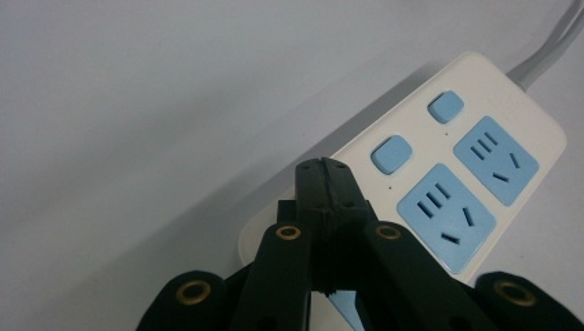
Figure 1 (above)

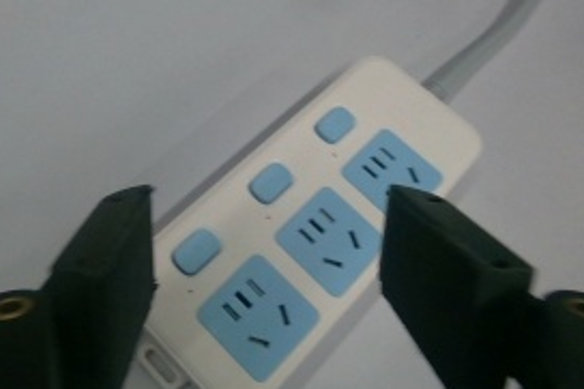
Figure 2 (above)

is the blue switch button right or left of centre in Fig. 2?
left
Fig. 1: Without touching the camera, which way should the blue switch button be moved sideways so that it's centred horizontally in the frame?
left
